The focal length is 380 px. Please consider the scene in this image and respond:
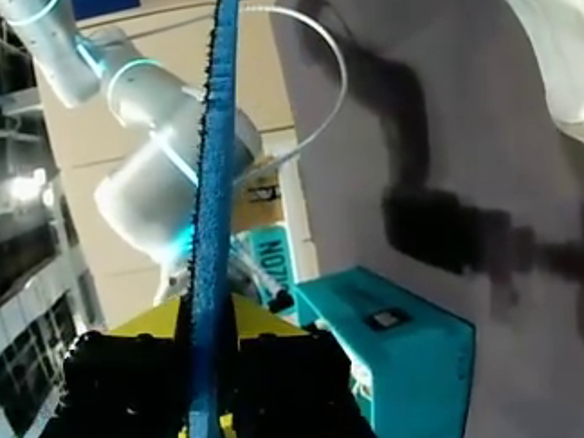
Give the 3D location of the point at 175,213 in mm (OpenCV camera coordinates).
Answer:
(-117, -4, 374)

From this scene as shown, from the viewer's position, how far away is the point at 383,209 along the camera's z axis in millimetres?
614

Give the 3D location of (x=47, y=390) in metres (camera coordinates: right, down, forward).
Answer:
(-4.740, 3.882, 6.226)

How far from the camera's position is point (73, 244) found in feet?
22.37

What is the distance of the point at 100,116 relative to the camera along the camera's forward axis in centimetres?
192.2

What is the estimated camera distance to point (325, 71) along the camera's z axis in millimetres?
701

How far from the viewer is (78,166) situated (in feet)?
6.54

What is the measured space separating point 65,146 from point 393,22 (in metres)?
2.09

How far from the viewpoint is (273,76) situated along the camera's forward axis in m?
2.12

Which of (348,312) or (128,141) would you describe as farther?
(128,141)

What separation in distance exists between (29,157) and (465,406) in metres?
8.12

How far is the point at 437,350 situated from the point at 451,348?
21 millimetres

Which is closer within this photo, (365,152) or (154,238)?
(154,238)

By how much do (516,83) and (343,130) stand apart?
1.431 ft

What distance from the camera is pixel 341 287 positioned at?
662 mm

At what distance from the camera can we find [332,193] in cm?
83.7

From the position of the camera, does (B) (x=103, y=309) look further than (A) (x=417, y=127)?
Yes

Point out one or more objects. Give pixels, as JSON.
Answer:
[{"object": "insole", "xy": [217, 179]}]
